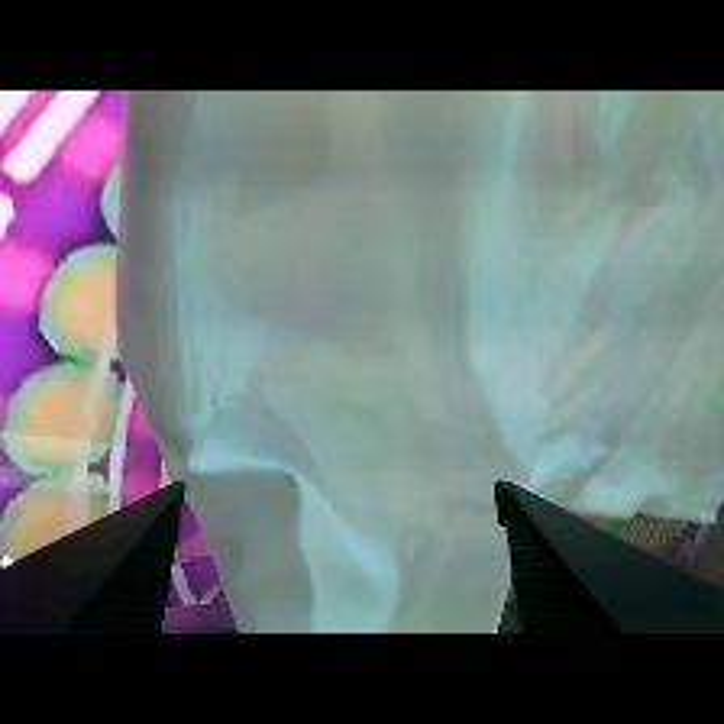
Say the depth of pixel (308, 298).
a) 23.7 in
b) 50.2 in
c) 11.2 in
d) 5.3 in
c)
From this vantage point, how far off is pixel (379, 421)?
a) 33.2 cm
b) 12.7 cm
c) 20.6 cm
a)
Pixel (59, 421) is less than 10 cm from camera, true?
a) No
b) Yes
a)
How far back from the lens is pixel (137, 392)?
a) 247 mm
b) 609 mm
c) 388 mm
a)
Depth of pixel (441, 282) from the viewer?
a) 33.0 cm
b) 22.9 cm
a)
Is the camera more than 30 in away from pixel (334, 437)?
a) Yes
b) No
b)
